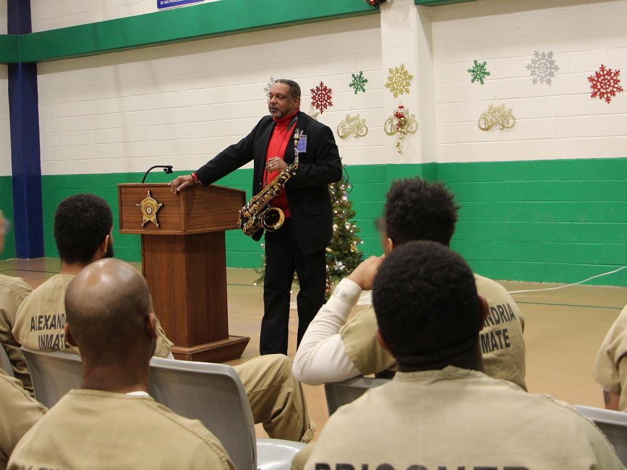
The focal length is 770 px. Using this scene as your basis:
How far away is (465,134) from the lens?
7848 mm

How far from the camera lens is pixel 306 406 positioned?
9.37 ft

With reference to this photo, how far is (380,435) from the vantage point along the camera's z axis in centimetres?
125

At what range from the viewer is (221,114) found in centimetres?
945

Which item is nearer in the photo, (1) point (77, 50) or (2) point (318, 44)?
(2) point (318, 44)

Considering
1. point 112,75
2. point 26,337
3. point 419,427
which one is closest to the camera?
point 419,427

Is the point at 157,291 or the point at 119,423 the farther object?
the point at 157,291

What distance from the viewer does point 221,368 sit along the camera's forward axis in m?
2.02

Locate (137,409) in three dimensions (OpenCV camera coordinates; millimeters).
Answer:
(-321, 319, 1412)

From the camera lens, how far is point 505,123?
7570 millimetres

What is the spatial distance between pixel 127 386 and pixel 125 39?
29.9 ft

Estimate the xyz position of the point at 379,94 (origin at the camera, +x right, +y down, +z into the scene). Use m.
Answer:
(0.70, -1.50, 8.28)

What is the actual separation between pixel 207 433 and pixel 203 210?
3536mm

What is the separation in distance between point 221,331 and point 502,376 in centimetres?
323

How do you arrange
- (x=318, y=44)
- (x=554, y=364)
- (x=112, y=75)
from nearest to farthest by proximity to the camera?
(x=554, y=364), (x=318, y=44), (x=112, y=75)

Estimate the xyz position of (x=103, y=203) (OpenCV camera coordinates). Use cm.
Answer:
(-80, -12, 293)

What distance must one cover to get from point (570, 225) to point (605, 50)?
1.62 meters

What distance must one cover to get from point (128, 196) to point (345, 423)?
13.0ft

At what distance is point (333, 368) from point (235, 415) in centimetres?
30

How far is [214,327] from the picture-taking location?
5.07m

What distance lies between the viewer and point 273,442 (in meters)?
2.56

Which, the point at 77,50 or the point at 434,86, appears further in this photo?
the point at 77,50

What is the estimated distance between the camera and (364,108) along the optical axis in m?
8.38
